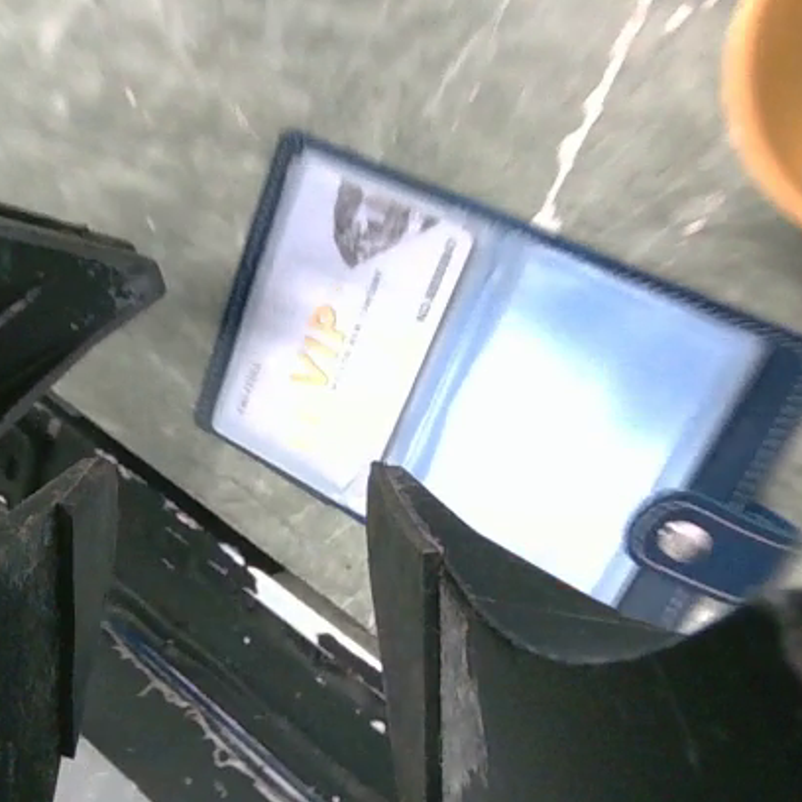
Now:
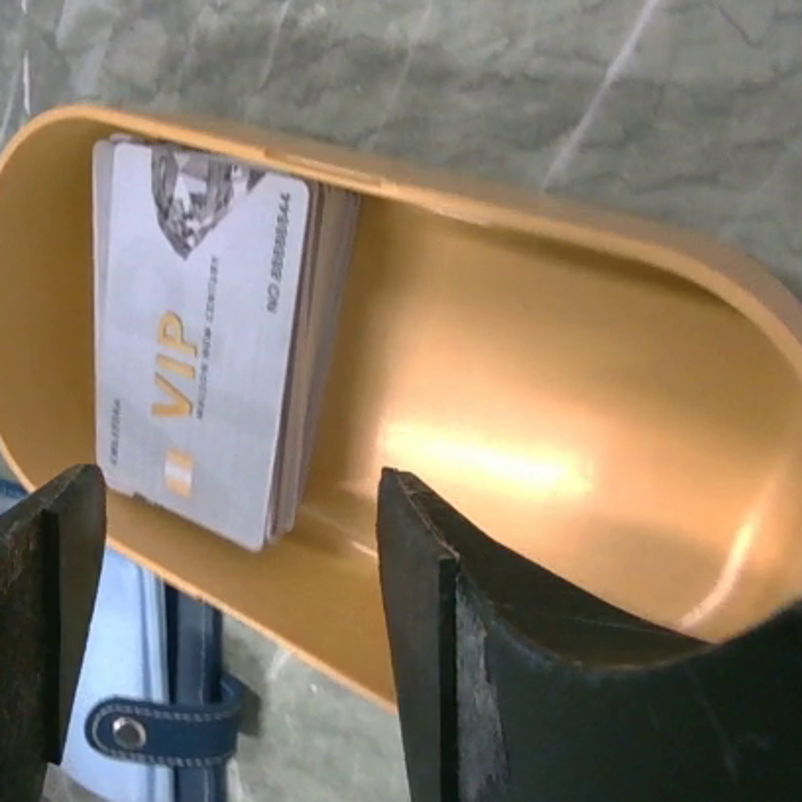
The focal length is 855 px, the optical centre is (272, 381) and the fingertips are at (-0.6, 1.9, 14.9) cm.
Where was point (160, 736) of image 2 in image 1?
[721, 553]
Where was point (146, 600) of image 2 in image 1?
[724, 384]
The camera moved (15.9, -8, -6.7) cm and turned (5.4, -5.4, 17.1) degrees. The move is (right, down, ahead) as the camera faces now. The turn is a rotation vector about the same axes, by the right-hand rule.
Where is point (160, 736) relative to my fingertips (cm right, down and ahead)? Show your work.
Match in image 1: (721, 553)
Lens distortion: small
Without the rotation = (721, 553) rotated by (-5.4, 5.4, -17.1) degrees = (884, 486)
Disparity in x = 884 - 160 = 724 px
Pixels from centre = 884 - 272 = 612 px
Depth = (focal length * move right - pixels from centre * move ahead) / disparity = (855 * 15.9 - 612 * (-6.7)) / 724 = (13594.5 - (-4100.4)) / 724 = 17694.9 / 724 = 24.4 cm
Right of the camera = (x - centre x) * depth / focal length = (160 - 272) * 24.4 / 855 = -3.2 cm
Down from the camera = (y - centre y) * depth / focal length = (736 - 381) * 24.4 / 855 = 10.1 cm
Offset = (right, down, depth) - fingertips = (-3.2, 10.1, 24.4) - (-0.6, 1.9, 14.9) = (-2.6, 8.2, 9.5) cm
Would the fingertips close on that exact spot? no
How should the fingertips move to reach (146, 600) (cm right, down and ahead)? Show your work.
Match in image 1: (724, 384)
Lens distortion: small
Without the rotation = (724, 384) rotated by (-5.4, 5.4, -17.1) degrees = (822, 313)
Disparity in x = 822 - 146 = 676 px
Pixels from centre = 822 - 272 = 550 px
Depth = (focal length * move right - pixels from centre * move ahead) / disparity = (855 * 15.9 - 550 * (-6.7)) / 676 = (13594.5 - (-3685)) / 676 = 17279.5 / 676 = 25.6 cm
Right of the camera = (x - centre x) * depth / focal length = (146 - 272) * 25.6 / 855 = -3.8 cm
Down from the camera = (y - centre y) * depth / focal length = (600 - 381) * 25.6 / 855 = 6.6 cm
Offset = (right, down, depth) - fingertips = (-3.8, 6.6, 25.6) - (-0.6, 1.9, 14.9) = (-3.2, 4.7, 10.7) cm
Would the fingertips close on that exact spot? no
